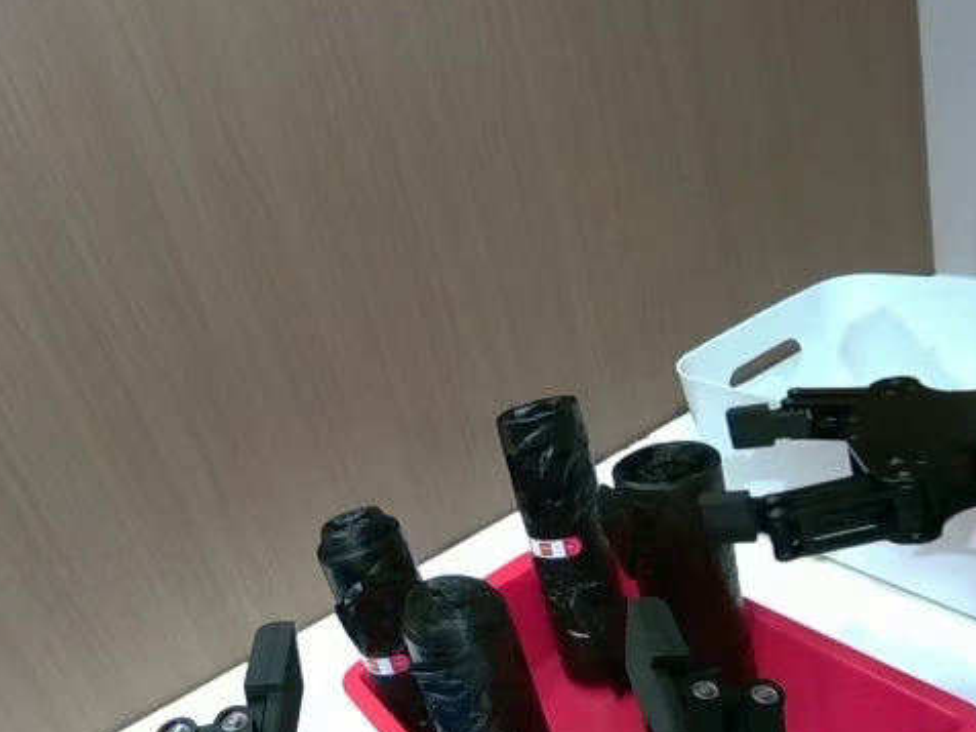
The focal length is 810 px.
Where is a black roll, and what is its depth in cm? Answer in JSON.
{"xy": [470, 665], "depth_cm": 28.8}
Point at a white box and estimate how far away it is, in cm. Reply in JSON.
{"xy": [962, 333], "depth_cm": 55.7}
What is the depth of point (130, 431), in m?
0.521
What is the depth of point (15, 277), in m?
0.476
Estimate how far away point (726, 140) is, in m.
0.701
